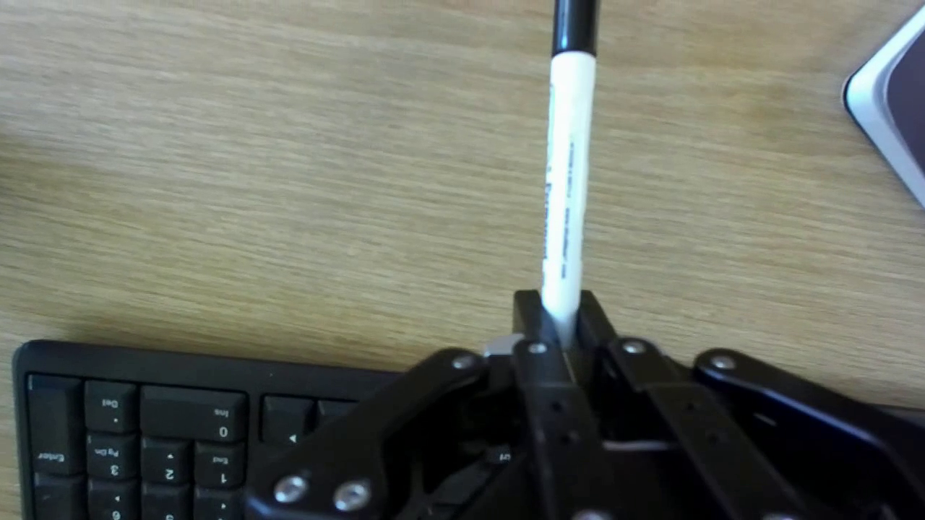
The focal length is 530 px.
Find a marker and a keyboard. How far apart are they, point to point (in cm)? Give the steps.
Marker: at (573, 66), depth: about 13.2 cm
Keyboard: at (149, 425), depth: about 18.4 cm
Gap in the image plane: about 17.2 cm
Depth gap = 18.4 - 13.2 = 5.2 cm
Distance = sqrt(gap in the image plane^2 + depth gap^2) = sqrt(17.2^2 + 5.2^2) = 18.0 cm
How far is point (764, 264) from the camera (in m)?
0.20
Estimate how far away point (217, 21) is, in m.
0.17
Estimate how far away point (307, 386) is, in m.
0.19
